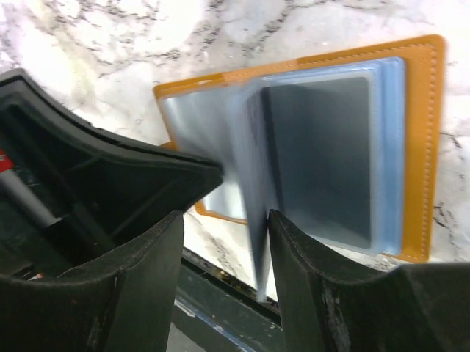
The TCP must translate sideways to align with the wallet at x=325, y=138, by five centimetres right.
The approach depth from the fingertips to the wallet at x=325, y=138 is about two centimetres.
